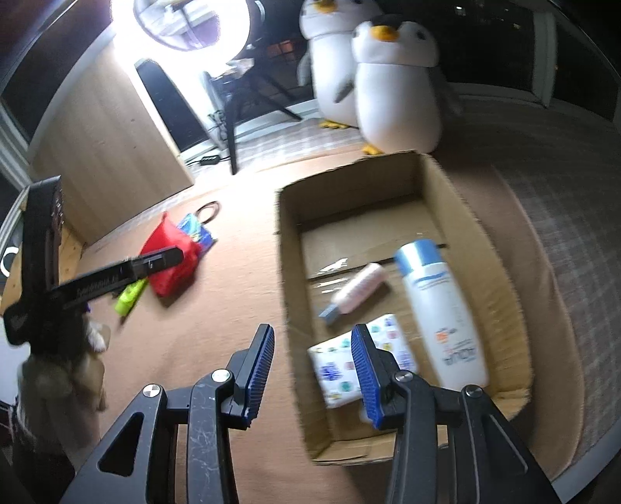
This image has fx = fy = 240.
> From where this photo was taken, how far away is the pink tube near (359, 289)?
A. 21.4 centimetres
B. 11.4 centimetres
A
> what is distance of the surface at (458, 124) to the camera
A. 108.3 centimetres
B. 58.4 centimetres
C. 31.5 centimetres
C
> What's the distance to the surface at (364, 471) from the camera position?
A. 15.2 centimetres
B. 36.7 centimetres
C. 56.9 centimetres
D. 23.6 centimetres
A
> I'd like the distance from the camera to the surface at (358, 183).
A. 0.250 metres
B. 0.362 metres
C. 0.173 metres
A
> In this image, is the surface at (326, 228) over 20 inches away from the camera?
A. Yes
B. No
B
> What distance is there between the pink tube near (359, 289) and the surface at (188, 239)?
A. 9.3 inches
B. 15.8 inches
A
